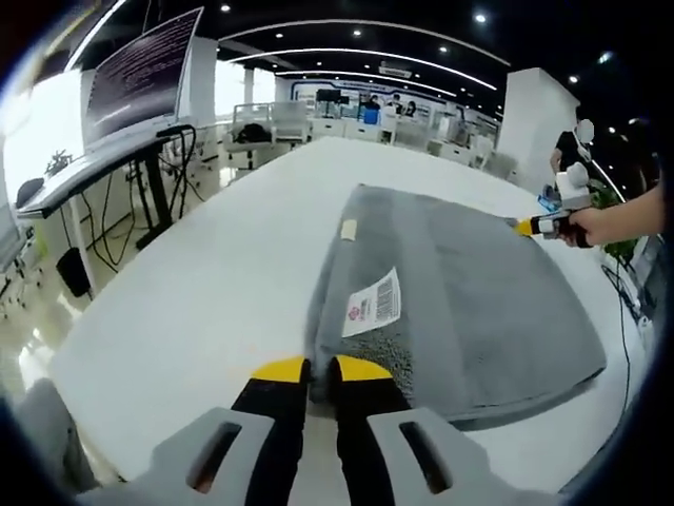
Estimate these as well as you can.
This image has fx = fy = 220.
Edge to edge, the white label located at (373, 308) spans 4.4 centimeters.
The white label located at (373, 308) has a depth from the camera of 14.2 centimeters.
